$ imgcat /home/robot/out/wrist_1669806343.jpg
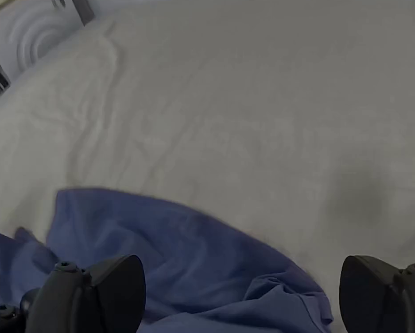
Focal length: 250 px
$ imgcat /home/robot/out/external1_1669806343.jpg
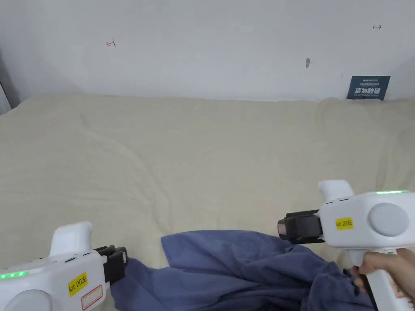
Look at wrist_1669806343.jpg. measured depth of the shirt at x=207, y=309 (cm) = 19
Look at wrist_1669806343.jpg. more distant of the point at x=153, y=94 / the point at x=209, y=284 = point at x=153, y=94
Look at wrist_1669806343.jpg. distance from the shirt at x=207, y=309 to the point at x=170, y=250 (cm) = 7
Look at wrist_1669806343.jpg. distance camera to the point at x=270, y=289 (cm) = 17
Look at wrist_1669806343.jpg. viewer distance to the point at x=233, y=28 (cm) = 50
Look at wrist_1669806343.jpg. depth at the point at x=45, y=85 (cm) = 64
